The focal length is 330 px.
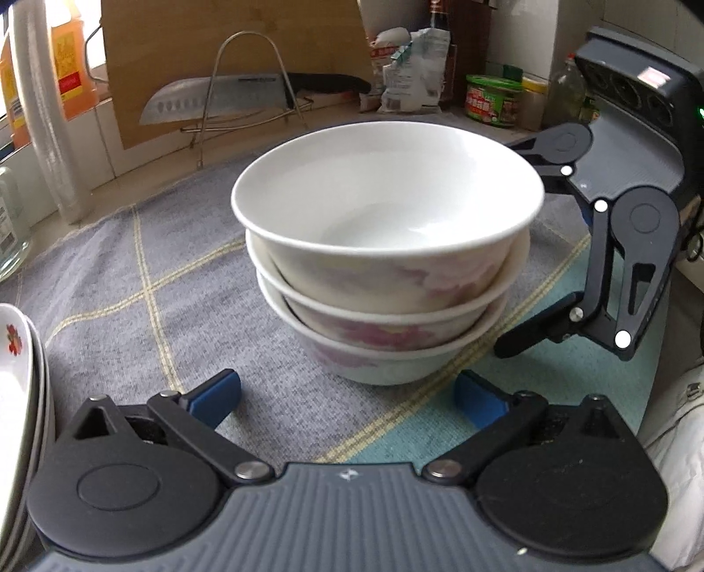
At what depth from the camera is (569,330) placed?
13.0 cm

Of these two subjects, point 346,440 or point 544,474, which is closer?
point 544,474

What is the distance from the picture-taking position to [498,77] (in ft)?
1.613

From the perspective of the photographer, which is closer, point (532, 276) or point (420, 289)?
point (420, 289)

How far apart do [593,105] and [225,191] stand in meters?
0.658

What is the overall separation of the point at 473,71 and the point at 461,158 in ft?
1.733

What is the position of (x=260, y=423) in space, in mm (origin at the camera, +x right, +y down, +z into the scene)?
(-40, 57, 136)

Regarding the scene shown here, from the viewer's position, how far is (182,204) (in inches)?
10.55

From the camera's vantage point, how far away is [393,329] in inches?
3.64

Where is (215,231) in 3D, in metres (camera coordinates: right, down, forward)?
(-0.103, -0.050, 0.235)

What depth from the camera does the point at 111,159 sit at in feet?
1.054

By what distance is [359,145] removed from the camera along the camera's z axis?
16.2 centimetres

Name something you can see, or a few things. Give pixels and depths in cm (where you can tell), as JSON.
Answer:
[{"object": "green-lidded tub", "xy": [492, 99], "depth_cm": 42.9}, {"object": "grey checked mat", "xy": [145, 246], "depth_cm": 22.5}, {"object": "cleaver", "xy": [219, 99], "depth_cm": 30.0}, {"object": "wooden cutting board", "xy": [227, 30], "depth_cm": 27.0}, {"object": "wire rack", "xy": [250, 88]}]

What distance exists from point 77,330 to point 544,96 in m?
0.706

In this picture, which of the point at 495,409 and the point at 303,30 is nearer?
the point at 495,409

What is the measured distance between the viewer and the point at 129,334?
165mm

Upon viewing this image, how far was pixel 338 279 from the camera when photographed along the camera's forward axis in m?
0.084

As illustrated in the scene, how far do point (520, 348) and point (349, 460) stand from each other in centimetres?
10.0
